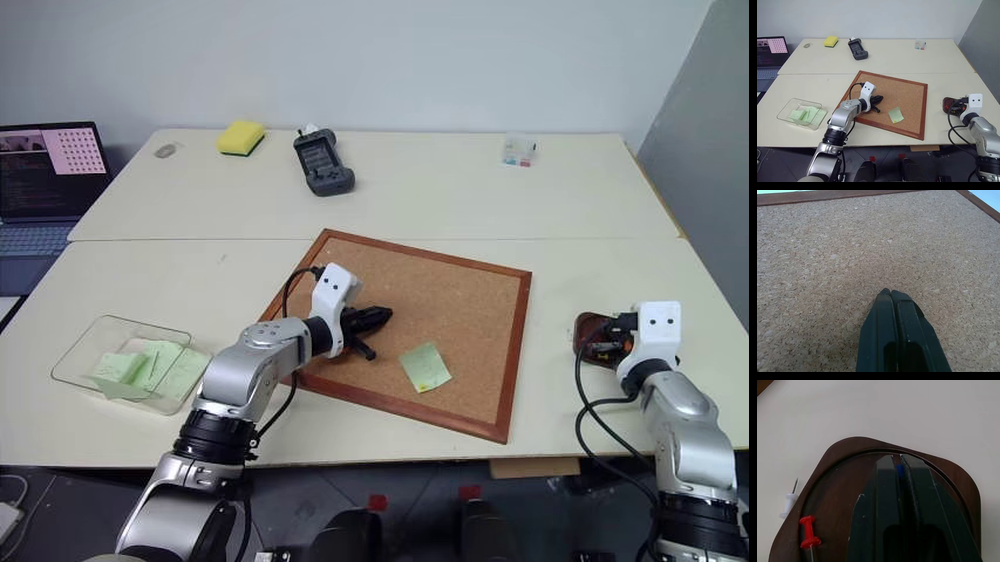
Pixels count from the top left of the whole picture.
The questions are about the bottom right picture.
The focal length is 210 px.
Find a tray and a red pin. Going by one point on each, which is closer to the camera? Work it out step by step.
Tray: at (841, 475), depth ≈ 13.1 cm
Red pin: at (807, 530), depth ≈ 10.8 cm
Compare the depths: 10.8 < 13.1
Closer: red pin
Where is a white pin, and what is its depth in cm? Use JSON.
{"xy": [790, 501], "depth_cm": 12.0}
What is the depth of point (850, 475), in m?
0.131
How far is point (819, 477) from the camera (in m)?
0.130
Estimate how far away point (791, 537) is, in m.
0.107
